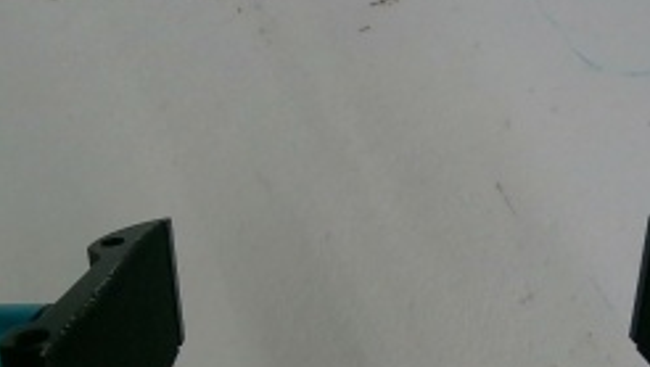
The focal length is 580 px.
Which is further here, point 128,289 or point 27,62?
point 27,62

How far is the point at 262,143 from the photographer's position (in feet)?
0.726

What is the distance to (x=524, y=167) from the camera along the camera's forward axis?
22.7cm

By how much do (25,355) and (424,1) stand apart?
21.8cm

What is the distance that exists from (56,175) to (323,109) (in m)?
0.102

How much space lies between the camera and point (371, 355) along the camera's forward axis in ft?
0.667

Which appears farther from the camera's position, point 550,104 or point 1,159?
point 550,104

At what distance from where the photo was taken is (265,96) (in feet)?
0.742

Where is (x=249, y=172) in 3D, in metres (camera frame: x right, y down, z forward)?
(-0.028, -0.004, 0.218)

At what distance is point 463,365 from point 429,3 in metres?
0.147

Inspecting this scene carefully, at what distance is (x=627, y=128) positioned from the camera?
0.774ft

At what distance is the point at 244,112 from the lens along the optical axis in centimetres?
22.4

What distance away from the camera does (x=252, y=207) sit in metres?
0.215

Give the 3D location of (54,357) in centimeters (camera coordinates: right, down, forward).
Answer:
(-2.9, 1.9, 6.2)

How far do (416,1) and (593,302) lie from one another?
141 mm

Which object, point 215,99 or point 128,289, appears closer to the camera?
point 128,289

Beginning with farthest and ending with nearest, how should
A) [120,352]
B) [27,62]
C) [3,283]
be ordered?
[27,62], [3,283], [120,352]

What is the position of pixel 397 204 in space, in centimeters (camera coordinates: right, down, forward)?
(2.8, 0.8, 21.9)

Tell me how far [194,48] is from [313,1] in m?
0.052

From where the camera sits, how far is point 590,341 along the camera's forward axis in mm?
210

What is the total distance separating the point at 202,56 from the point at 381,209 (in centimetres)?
9.2

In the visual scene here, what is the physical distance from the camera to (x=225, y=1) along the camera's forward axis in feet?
0.771

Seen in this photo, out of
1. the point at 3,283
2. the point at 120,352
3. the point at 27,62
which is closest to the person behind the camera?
the point at 120,352
